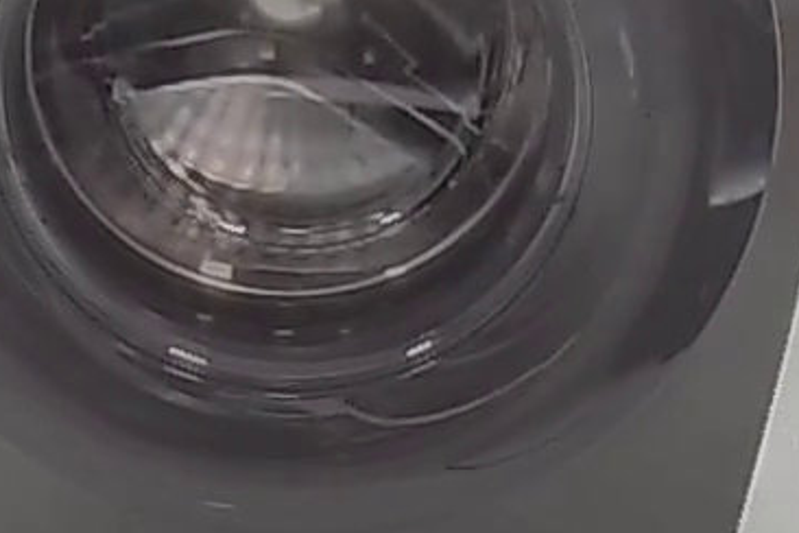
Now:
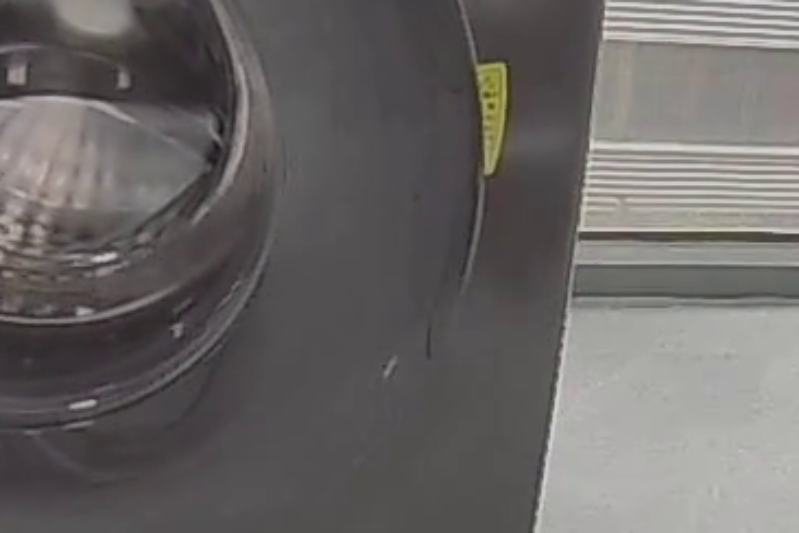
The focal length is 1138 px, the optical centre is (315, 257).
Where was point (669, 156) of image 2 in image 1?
hidden
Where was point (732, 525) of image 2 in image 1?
out of view
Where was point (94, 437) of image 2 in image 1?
[373, 402]
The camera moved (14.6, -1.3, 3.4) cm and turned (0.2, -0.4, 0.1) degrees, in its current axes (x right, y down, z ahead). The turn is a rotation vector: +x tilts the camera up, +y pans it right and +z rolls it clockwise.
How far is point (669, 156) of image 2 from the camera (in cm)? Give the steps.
Match in image 1: hidden, so can't triangulate
Depth by eye ≈ 137.1 cm
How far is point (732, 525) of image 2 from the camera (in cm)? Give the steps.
Match in image 1: out of view, so can't triangulate
Depth by eye ≈ 97.0 cm
